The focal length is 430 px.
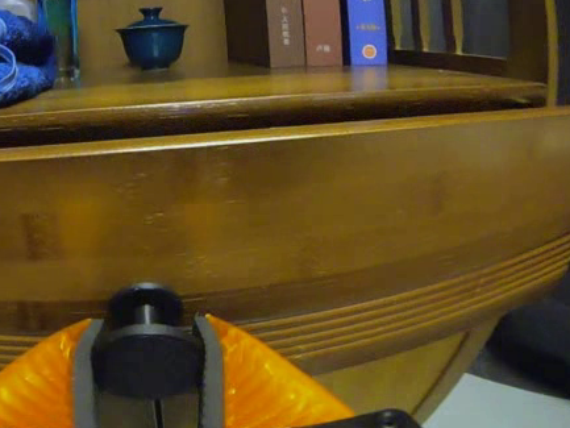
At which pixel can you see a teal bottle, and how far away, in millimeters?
(55,11), 302 millimeters

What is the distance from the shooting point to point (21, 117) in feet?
0.51

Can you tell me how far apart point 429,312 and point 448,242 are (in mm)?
41

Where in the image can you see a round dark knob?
[144,345]

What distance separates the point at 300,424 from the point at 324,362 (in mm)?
100

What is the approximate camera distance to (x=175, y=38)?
1.239 feet

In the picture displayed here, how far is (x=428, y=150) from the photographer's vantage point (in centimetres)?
16.5

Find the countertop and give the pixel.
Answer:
[224,98]

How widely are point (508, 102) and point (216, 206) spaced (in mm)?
203

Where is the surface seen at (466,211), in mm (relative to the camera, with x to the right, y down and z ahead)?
(85, 2, 188)

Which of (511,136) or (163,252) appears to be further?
(511,136)

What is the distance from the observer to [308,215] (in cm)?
16.0

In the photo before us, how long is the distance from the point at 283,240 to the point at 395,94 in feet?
0.35

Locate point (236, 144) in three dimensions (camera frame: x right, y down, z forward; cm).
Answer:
(-1.6, -2.6, 14.0)

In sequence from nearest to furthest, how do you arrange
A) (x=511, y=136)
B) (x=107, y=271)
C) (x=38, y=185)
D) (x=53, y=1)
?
(x=38, y=185) → (x=107, y=271) → (x=511, y=136) → (x=53, y=1)

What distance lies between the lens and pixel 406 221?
0.581 feet

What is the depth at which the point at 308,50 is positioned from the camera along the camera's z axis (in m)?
0.37

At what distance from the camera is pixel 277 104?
0.610 feet

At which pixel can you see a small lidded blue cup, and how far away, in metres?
[152, 38], 0.365 metres

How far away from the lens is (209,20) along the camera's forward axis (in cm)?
47.3

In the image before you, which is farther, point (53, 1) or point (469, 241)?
point (53, 1)
